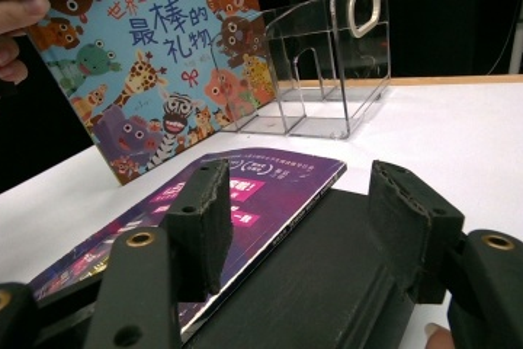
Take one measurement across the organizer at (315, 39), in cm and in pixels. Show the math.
True span ~ 22.5 cm
Opposite edges: (218, 69), (390, 69)
Span in pixels = 390 - 218 = 172 px
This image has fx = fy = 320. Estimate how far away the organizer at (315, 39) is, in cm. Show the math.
Distance from the camera = focal length * true span / span in pixels = 320 * 22.5 / 172 = 41.9 cm
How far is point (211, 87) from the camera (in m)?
0.43
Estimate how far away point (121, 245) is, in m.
0.07
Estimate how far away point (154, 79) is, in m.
0.38
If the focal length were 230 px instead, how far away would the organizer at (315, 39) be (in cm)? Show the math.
Distance from the camera = focal length * true span / span in pixels = 230 * 22.5 / 172 = 30.1 cm
